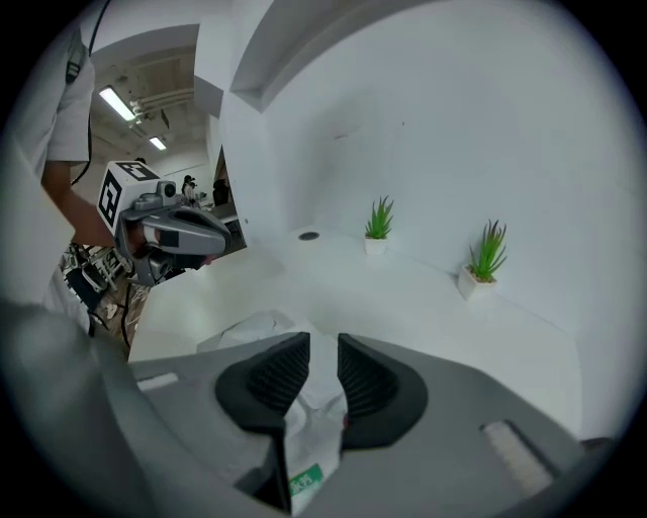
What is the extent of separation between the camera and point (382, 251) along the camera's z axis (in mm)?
345

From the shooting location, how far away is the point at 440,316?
0.631 feet

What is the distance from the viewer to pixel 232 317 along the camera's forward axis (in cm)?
22.8

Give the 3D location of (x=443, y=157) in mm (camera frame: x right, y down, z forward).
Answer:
(208, -177, 197)

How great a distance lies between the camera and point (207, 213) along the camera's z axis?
0.179 metres

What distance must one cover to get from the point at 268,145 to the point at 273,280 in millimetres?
791

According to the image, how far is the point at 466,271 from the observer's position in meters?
0.206

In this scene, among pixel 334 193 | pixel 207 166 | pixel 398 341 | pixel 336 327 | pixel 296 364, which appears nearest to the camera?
pixel 296 364

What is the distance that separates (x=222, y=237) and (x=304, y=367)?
156 millimetres

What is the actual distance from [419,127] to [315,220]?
0.457 meters

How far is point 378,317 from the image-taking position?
0.694 feet

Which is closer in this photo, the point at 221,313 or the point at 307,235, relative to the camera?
the point at 221,313

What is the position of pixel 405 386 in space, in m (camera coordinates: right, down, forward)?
(0.032, 0.051, 0.046)

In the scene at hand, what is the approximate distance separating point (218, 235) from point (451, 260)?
38.9 cm

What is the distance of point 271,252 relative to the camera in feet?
1.369

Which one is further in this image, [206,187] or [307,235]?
[206,187]

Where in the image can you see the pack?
[315,400]

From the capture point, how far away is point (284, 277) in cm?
31.5
